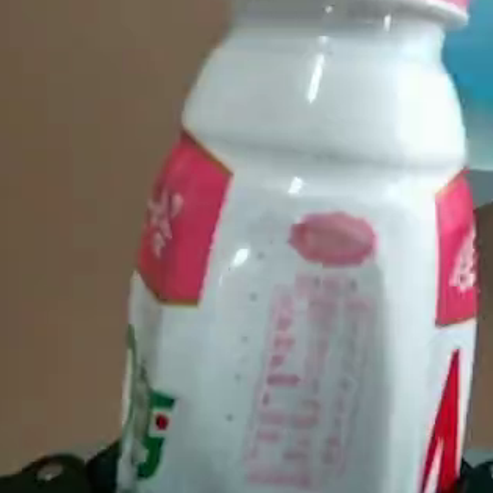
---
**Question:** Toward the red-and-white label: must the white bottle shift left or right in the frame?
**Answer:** left

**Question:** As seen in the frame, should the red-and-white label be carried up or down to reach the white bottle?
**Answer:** down

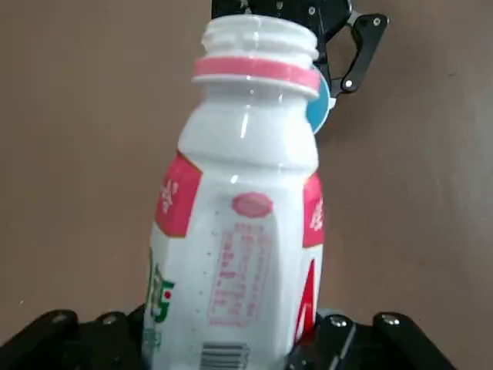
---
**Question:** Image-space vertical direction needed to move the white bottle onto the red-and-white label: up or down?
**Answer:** up

